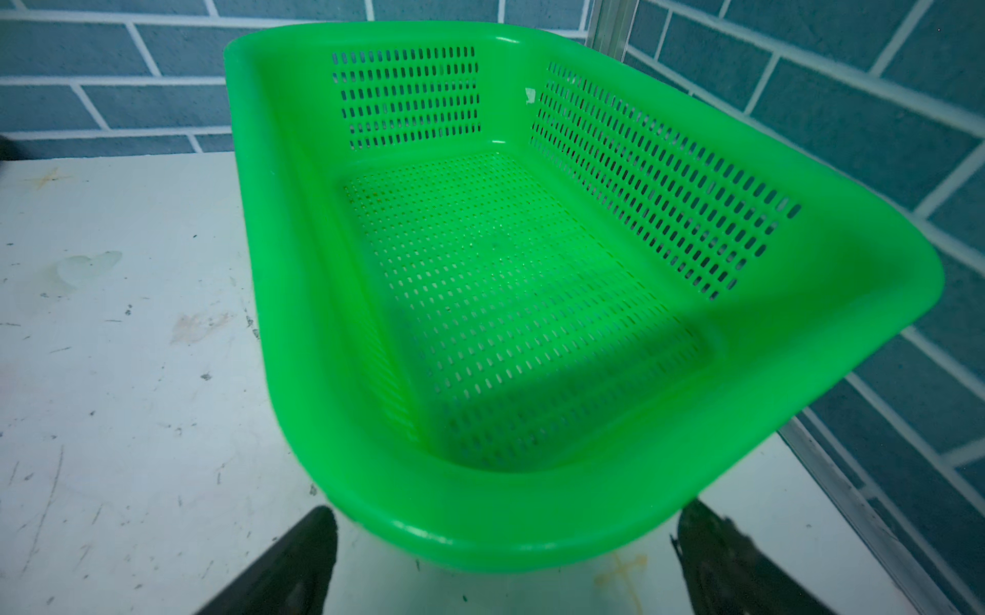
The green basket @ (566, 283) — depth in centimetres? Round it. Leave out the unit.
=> 25
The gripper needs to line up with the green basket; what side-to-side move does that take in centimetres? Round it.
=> 5 to the right
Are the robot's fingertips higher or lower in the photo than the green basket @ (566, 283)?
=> lower
